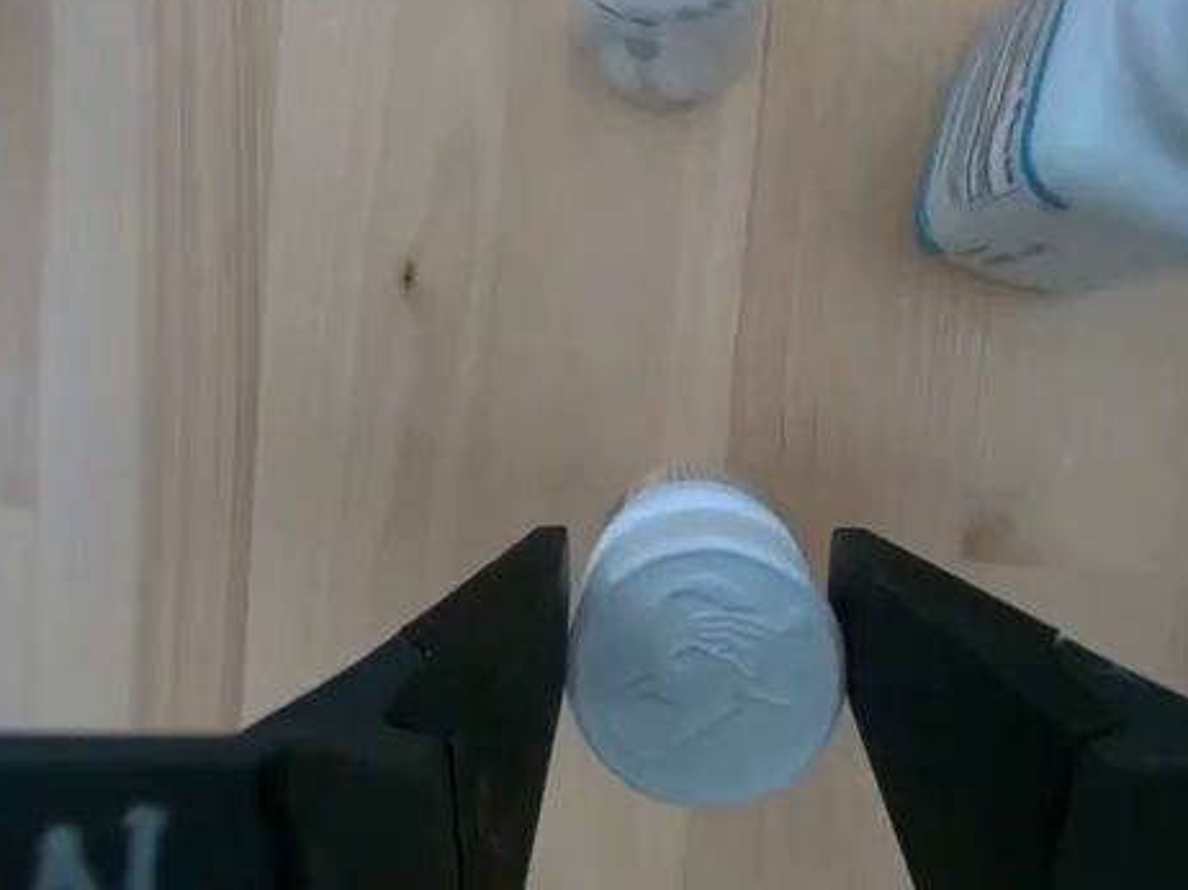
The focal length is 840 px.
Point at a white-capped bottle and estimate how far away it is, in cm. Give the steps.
Location: (700, 646)
Endpoints: (705, 479), (705, 806)
Span in pixels = 806 - 479 = 327 px
Physical span ≈ 3.7 cm
Depth = focal length · physical span / span in pixels = 840 · 3.7 / 327 = 9.5 cm
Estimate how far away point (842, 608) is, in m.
0.101
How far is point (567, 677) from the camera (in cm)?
9.6
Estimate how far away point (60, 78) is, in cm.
16.4
